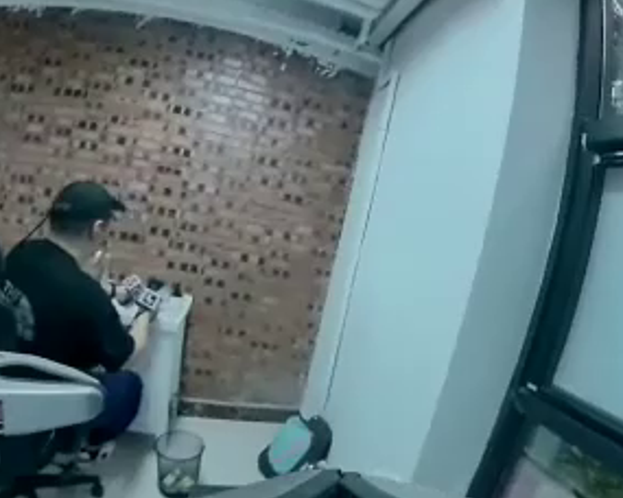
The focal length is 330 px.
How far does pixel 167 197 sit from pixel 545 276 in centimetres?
278.9

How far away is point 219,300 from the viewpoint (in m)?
2.941

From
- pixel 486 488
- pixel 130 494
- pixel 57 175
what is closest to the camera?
pixel 486 488

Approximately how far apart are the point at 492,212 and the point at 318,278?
7.075ft

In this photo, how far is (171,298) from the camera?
101.64 inches

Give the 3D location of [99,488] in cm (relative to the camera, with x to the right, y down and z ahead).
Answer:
(-145.4, 151.9, 164.0)

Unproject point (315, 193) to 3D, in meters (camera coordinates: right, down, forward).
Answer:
(0.038, -0.526, 3.128)

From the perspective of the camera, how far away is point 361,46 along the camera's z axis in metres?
2.930

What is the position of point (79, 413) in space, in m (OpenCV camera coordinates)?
(-0.171, 0.112, 0.194)

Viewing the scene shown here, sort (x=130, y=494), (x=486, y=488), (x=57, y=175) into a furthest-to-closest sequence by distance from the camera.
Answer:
1. (x=57, y=175)
2. (x=130, y=494)
3. (x=486, y=488)

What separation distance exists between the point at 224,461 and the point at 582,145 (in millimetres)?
3105

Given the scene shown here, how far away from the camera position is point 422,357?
1.351 m

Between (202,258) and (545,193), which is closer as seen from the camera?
(545,193)

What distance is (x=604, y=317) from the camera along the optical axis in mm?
942

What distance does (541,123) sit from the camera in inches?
46.17

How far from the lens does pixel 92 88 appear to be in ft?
8.457

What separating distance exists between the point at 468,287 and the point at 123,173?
2804mm

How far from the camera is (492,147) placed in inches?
48.78

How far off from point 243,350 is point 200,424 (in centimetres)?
83.4

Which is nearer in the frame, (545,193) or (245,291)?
(545,193)

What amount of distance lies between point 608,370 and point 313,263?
253.0 cm

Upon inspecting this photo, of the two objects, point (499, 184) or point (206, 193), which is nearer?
point (499, 184)

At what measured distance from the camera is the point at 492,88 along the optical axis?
1.315m
